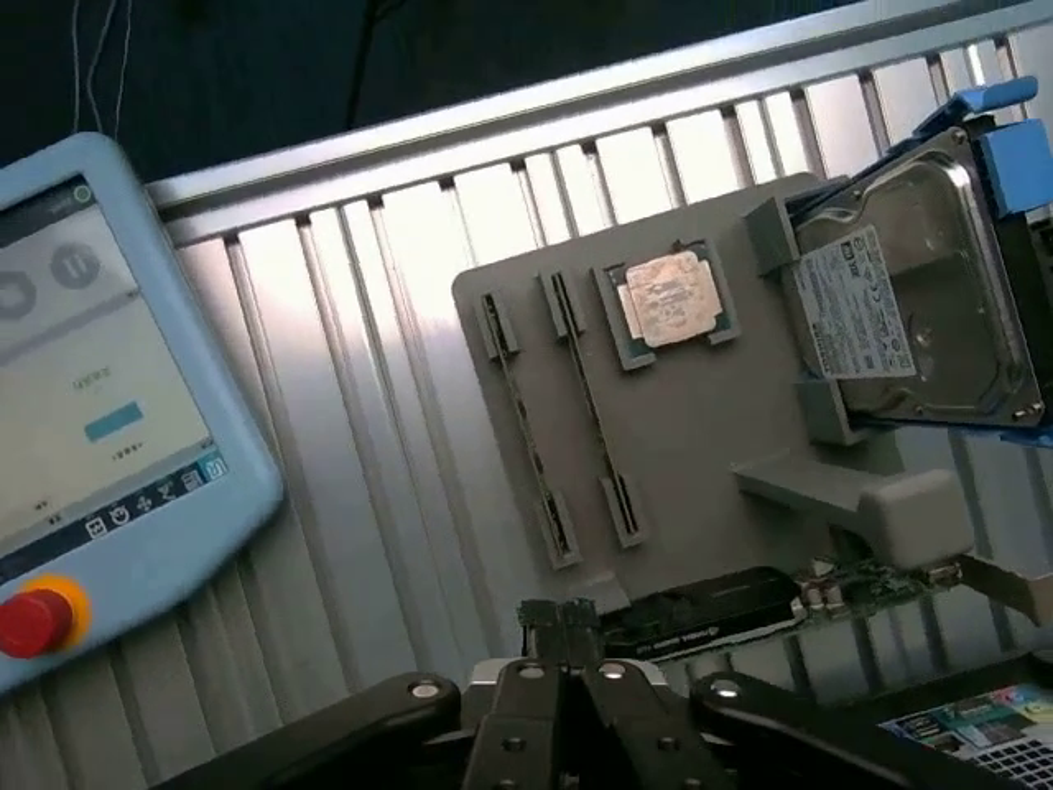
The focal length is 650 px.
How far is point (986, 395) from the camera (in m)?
0.219
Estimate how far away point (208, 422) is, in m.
0.310
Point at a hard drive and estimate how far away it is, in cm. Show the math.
Location: (905, 311)
Opposite edges: (878, 167), (953, 421)
Apparent span = √((953 - 878)² + (421 - 167)²) = 265 px
Real span ≈ 10.0 cm
Depth = focal length · real span / apparent span = 650 · 10.0 / 265 = 24.5 cm
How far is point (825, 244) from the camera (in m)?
0.288
